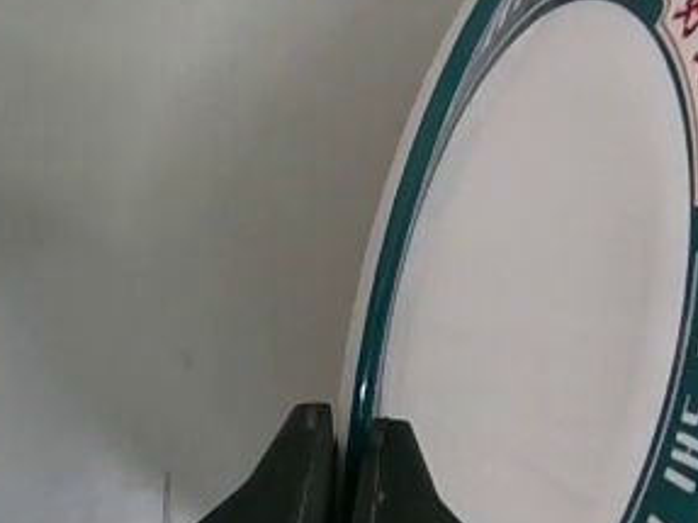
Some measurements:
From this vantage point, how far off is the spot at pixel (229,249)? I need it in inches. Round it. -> Approximately 8 in.
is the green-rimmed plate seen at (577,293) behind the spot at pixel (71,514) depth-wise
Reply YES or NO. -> YES
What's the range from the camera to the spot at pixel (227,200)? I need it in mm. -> Roughly 193 mm.
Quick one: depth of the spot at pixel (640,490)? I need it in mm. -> Somewhere near 277 mm.
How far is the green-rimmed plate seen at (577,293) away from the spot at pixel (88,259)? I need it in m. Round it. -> About 0.13 m, straight-line.
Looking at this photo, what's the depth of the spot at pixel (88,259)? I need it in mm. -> Somewhere near 180 mm.
